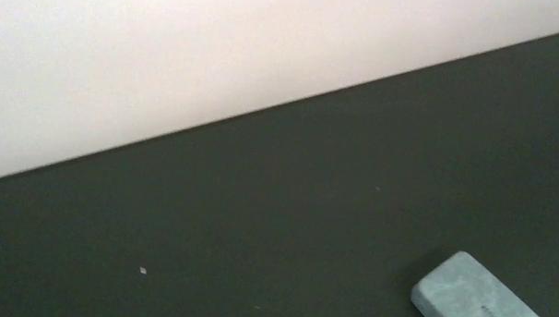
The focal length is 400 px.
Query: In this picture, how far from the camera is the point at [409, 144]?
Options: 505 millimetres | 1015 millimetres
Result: 505 millimetres
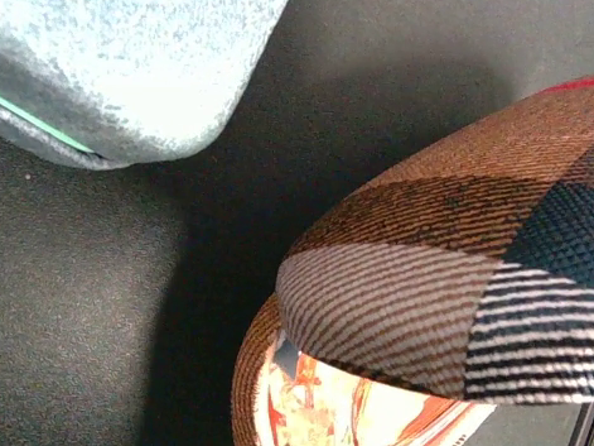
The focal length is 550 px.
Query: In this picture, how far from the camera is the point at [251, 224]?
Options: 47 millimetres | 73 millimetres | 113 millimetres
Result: 113 millimetres
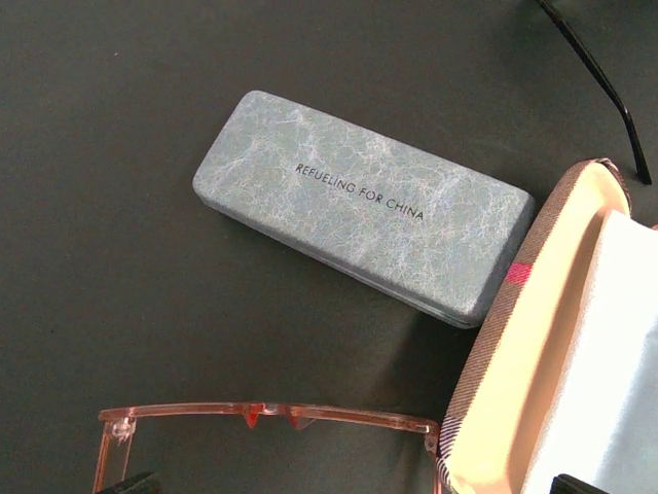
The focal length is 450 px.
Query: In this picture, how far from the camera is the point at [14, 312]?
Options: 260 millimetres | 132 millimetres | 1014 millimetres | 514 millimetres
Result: 260 millimetres
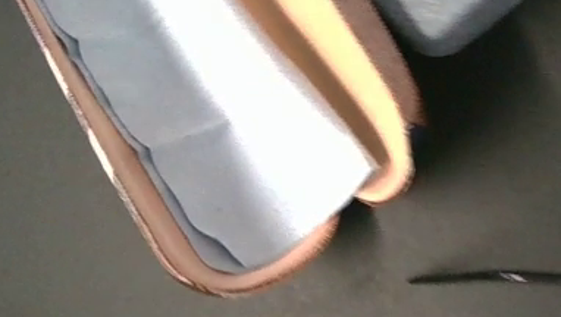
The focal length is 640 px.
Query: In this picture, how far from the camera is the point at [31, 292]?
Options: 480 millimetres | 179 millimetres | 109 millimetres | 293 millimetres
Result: 293 millimetres
